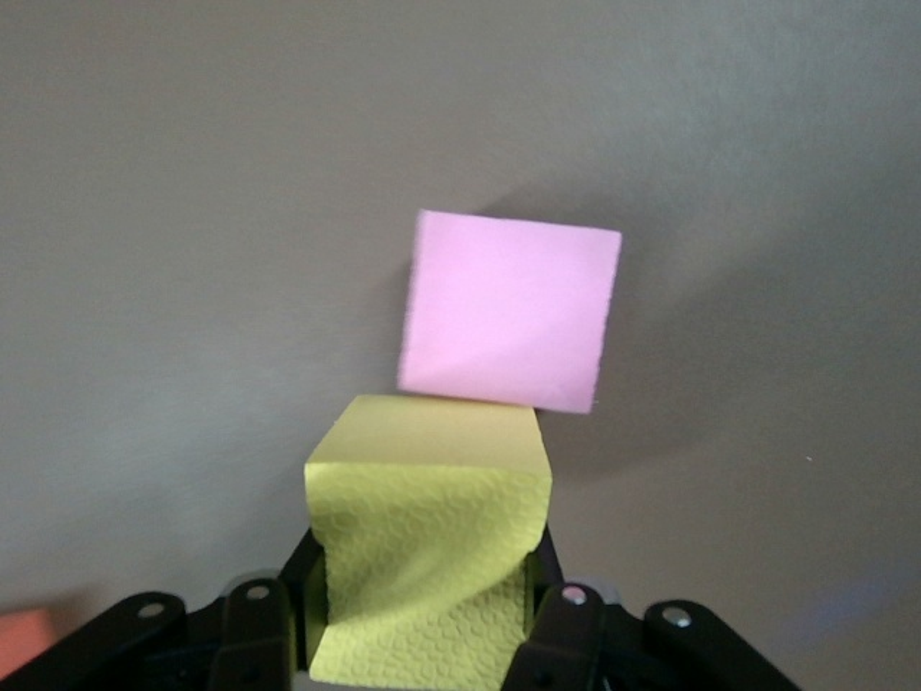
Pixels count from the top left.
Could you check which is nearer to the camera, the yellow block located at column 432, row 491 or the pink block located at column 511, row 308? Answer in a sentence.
Of the yellow block located at column 432, row 491 and the pink block located at column 511, row 308, nearest the camera position is the yellow block.
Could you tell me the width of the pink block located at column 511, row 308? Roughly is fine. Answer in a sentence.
The true width of the pink block located at column 511, row 308 is 6 centimetres.
